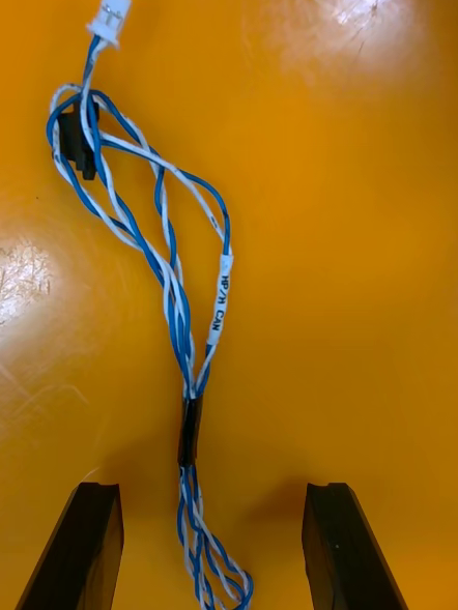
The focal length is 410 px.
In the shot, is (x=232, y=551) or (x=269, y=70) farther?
(x=232, y=551)

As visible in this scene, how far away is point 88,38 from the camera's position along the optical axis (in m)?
0.078

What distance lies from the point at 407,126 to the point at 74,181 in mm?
69

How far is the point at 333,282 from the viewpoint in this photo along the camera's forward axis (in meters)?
0.094

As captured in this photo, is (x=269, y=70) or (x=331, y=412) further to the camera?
(x=331, y=412)

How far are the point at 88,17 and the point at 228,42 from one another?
2.8cm

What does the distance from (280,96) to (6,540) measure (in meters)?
0.131

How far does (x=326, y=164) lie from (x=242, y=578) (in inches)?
4.34

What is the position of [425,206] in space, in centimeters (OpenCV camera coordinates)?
(4.3, -2.2, 9.0)

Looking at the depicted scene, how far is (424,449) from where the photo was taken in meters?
0.107

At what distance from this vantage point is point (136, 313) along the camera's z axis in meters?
0.094

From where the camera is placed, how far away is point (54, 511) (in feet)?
0.353

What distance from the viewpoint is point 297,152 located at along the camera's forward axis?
0.086 m

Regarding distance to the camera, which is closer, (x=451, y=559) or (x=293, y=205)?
(x=293, y=205)

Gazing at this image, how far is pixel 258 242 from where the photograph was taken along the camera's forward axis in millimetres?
91

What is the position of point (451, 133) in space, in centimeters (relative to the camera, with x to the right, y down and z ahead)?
(4.7, -3.6, 8.6)

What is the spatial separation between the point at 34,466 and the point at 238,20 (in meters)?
0.114

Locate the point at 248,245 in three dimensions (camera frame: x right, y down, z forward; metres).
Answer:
(0.004, -0.013, 0.091)

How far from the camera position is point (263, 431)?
0.104 m

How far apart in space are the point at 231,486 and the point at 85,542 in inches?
1.55

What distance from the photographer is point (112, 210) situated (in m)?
0.085
